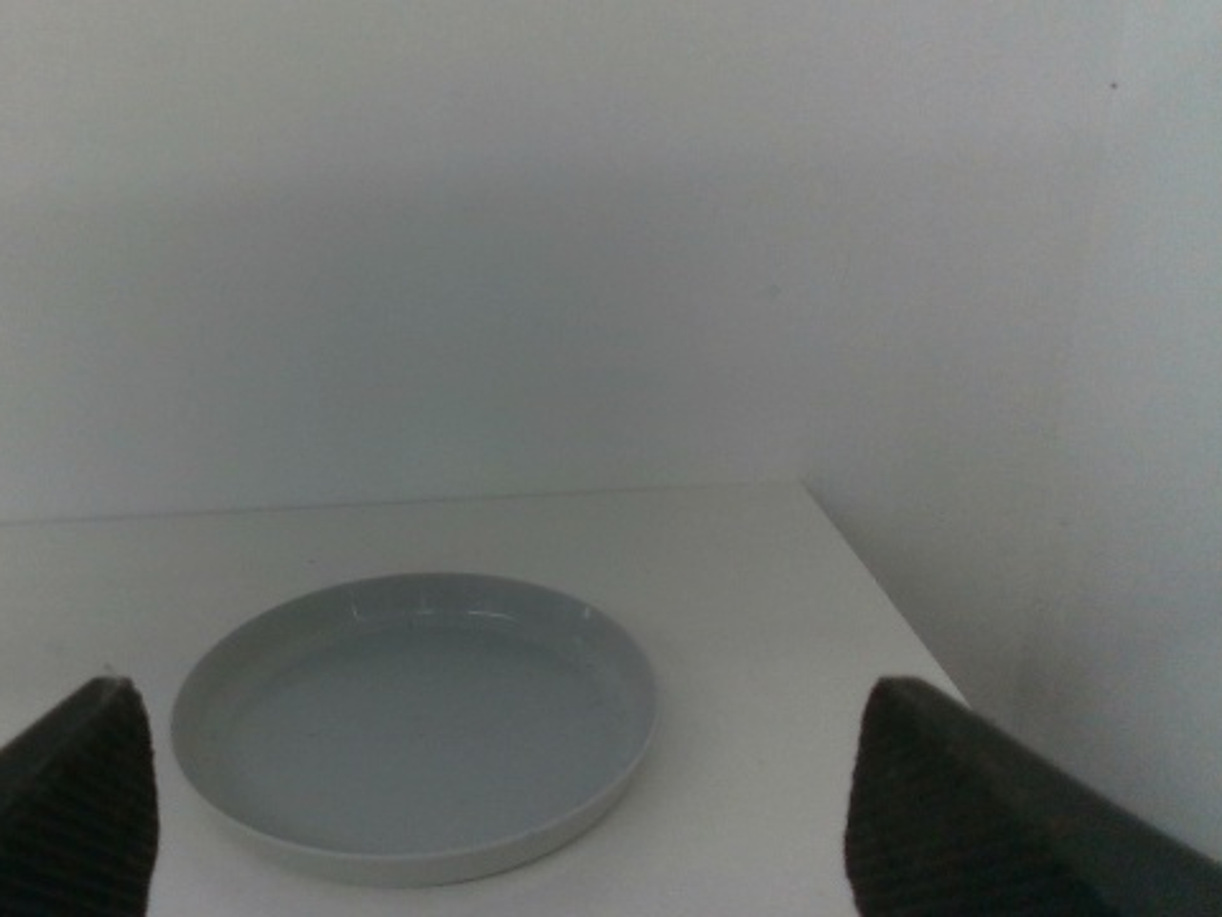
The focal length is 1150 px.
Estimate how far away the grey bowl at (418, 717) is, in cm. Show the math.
Actual span ≈ 18.0 cm
Edge pixels: (177, 756), (655, 703)
Apparent span = √((655 - 177)² + (756 - 703)²) = 481 px
Depth = focal length · actual span / apparent span = 1150 · 18.0 / 481 = 43.0 cm
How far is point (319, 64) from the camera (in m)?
0.579
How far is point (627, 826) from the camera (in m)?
0.402
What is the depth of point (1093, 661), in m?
0.624
